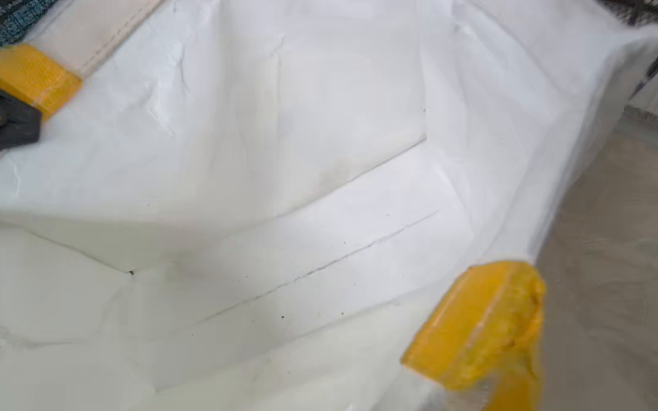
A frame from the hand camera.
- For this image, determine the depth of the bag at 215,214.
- 30.5 cm
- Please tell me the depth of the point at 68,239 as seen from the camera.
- 24.4 cm
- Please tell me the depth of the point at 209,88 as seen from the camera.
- 24.3 cm
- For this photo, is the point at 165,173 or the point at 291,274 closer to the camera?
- The point at 165,173
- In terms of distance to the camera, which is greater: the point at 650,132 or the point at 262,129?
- The point at 650,132
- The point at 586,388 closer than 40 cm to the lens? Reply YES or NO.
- YES
